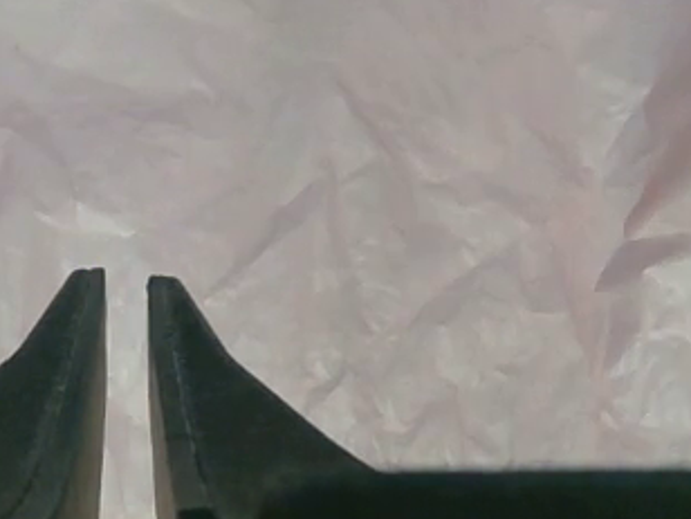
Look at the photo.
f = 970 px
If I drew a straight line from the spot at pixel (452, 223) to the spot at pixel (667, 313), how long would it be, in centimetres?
11.3cm
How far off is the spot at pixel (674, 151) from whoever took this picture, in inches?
18.2in
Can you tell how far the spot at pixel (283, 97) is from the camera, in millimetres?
369mm
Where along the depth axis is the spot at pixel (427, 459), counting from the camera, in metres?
0.401m
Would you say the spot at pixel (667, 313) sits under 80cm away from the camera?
Yep
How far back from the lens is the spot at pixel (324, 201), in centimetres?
37.7cm
